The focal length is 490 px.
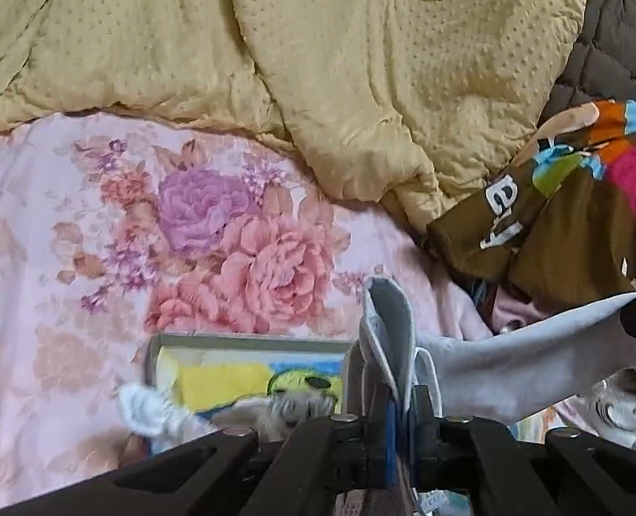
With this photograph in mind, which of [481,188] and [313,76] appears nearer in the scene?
[481,188]

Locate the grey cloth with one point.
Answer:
(518, 363)

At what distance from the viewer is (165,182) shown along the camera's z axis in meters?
0.553

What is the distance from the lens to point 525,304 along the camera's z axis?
59.4 cm

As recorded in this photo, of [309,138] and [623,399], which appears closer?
[623,399]

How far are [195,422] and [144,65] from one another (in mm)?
507

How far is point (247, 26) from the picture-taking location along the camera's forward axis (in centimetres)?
70.1

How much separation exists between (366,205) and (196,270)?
0.923 ft

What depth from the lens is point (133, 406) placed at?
0.249 meters

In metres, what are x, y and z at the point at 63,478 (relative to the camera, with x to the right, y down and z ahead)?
(-0.162, 0.130, 0.251)

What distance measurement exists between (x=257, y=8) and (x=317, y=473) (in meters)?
0.769

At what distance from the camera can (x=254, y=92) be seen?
65.6cm

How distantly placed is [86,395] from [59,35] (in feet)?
1.590

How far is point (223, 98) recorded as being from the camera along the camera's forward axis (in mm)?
627

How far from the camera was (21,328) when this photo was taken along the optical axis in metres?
0.344

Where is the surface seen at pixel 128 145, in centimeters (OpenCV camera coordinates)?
(-23.1, -13.4, 55.1)

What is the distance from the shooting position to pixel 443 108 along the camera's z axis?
78.8 cm
